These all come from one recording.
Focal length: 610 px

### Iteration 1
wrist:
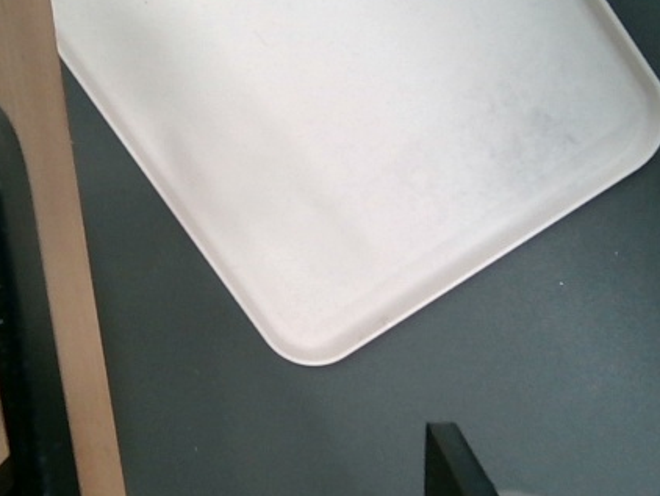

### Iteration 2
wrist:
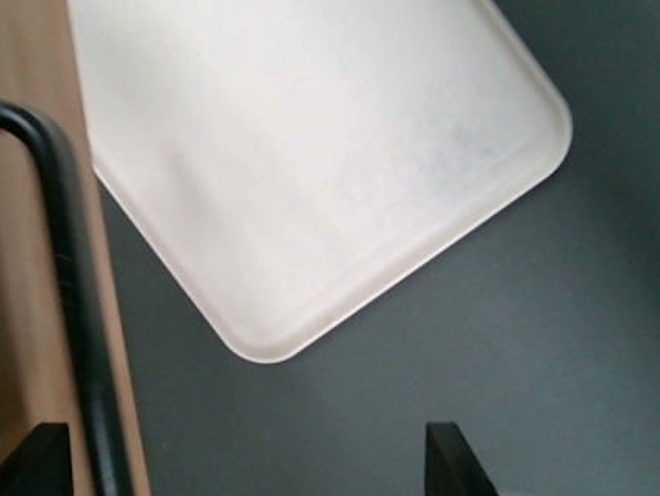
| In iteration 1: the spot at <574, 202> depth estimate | 367 millimetres |
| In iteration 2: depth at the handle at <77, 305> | 153 millimetres |
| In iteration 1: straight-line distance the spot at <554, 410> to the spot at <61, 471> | 344 millimetres |
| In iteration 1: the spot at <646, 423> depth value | 393 millimetres |
